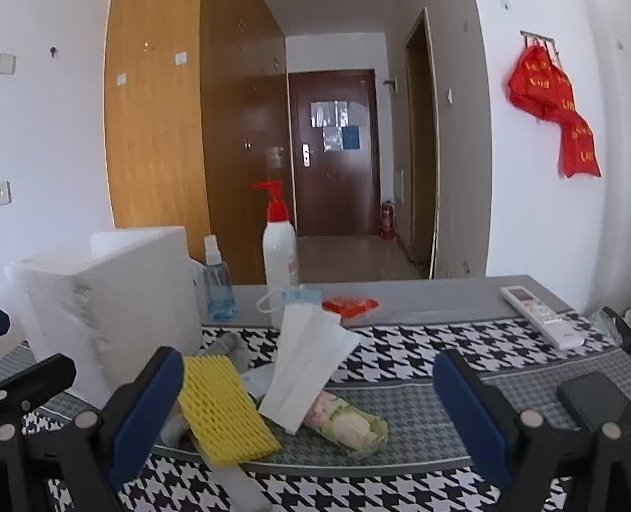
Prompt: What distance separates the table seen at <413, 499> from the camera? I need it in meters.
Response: 0.181 meters

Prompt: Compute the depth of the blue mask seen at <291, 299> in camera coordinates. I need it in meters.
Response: 0.343 meters

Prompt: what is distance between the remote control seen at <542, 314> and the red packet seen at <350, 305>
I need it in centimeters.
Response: 28.3 centimeters

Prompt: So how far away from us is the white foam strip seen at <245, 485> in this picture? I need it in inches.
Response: 7.7 inches

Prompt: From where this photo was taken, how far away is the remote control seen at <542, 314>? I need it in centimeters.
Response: 37.8 centimeters

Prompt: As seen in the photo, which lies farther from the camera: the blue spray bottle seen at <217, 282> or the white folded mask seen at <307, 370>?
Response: The blue spray bottle

